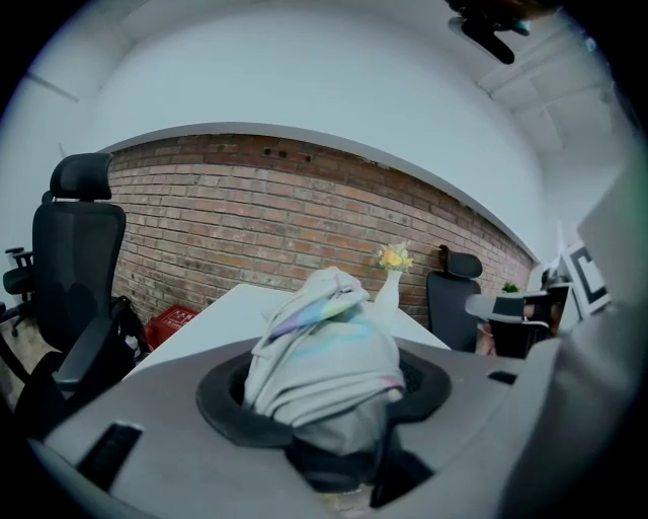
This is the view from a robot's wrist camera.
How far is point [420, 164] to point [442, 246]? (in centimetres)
It's about 44.0 centimetres.
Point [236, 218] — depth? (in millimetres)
About 633 millimetres.
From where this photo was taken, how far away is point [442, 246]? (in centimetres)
Looks like 70.8 centimetres.
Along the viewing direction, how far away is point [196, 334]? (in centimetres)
The depth is 28.4 centimetres.
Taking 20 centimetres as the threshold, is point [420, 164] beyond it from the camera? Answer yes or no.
yes
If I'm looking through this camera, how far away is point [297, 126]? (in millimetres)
It's about 483 millimetres away.
